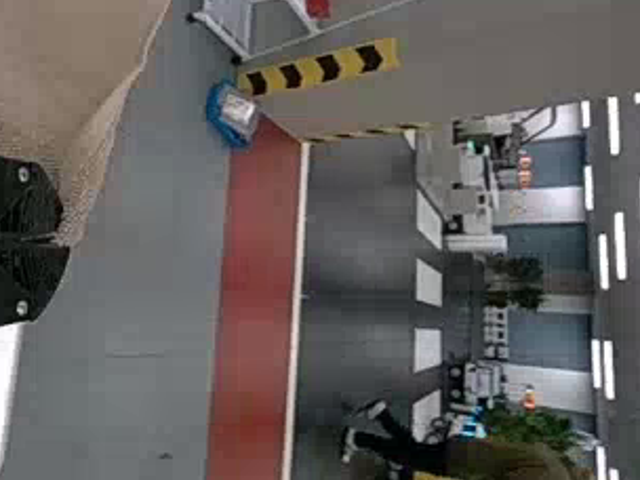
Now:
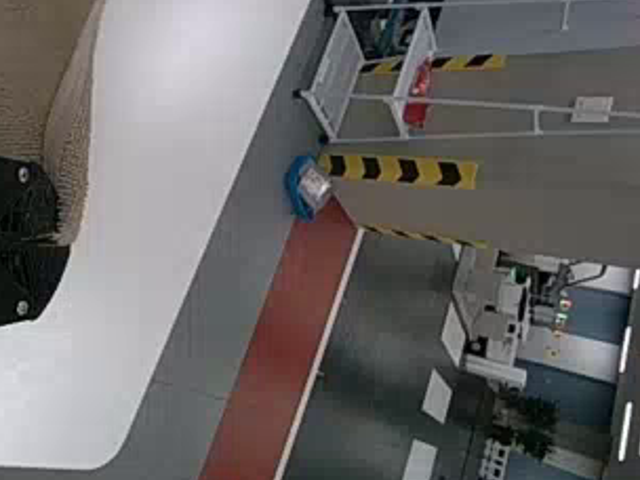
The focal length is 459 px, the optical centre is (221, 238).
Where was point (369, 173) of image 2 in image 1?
[291, 82]
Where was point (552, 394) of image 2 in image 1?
[533, 249]
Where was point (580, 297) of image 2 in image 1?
[537, 151]
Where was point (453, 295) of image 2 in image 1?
[418, 183]
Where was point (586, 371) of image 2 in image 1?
[558, 218]
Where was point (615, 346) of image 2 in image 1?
[579, 187]
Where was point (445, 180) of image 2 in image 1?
[367, 65]
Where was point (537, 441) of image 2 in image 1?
[529, 295]
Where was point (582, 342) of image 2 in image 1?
[547, 192]
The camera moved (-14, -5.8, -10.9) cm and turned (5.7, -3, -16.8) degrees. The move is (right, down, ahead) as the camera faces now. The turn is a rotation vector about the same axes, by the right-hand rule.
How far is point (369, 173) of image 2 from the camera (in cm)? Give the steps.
In image 1: (291, 82)
Lens distortion: small
Corrected for the turn = (291, 82) rotated by (-5.7, 3, 16.8) degrees = (348, 159)
Parallax in x = 348 - 369 = -21 px
Pixels from centre = 348 - 221 = 127 px
Depth = (focal length * move right - pixels from centre * move ahead) / parallax = (459 * (-14) - 127 * (-10.9)) / (-21) = (-6426 - (-1384.3)) / (-21) = -5041.7 / (-21) = 240.1 cm
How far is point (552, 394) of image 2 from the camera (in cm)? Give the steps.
In image 1: (533, 249)
Lens distortion: small
Corrected for the turn = (533, 249) rotated by (-5.7, 3, 16.8) degrees = (551, 394)
Parallax in x = 551 - 552 = -1 px, too small to triangulate
Depth: about 1208.8 cm
